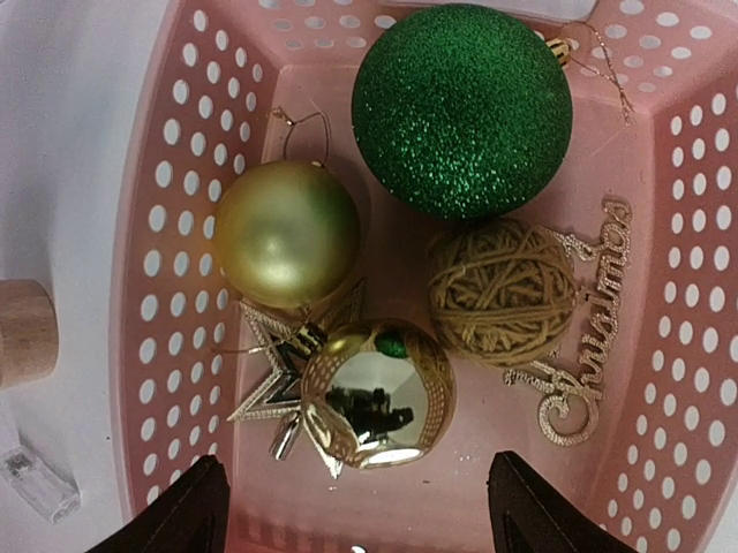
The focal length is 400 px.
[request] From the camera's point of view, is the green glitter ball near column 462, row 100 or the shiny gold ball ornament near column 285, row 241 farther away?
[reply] It's the shiny gold ball ornament.
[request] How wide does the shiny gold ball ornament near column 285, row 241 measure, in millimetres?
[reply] Best guess: 55mm.
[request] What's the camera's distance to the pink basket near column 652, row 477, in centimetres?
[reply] The pink basket near column 652, row 477 sits about 11.9cm away.
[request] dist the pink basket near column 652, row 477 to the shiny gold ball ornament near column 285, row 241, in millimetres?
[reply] Just about 176mm.
